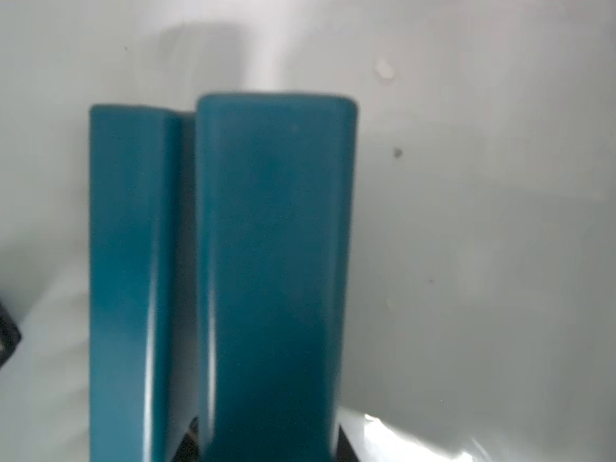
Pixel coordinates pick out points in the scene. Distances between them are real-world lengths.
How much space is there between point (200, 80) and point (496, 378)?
0.367 ft

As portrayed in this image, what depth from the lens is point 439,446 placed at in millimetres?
104

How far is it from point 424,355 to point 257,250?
6.4cm

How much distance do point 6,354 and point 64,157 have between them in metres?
0.048

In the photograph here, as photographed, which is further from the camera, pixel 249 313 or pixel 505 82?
pixel 505 82

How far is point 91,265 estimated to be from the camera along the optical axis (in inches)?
3.46

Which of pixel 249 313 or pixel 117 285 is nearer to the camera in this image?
pixel 249 313

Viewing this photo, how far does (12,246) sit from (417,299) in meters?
0.105

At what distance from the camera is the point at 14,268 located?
8.2cm

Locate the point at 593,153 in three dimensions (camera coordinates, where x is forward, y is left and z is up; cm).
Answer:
(8.5, -6.0, 1.5)

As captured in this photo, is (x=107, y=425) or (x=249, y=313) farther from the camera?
(x=107, y=425)

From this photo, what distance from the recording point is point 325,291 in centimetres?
6.3

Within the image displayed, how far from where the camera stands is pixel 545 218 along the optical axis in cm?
8.9

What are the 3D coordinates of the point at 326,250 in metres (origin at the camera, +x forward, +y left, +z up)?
(0.062, -0.003, -0.003)

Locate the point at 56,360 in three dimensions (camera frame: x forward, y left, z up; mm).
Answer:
(95, 73, -35)

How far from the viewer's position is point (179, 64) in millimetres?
107

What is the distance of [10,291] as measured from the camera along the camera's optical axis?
82 mm

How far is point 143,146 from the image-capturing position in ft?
0.257

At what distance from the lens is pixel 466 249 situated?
95 millimetres

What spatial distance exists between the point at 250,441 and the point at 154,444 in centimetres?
4.2

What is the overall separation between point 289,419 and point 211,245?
33mm
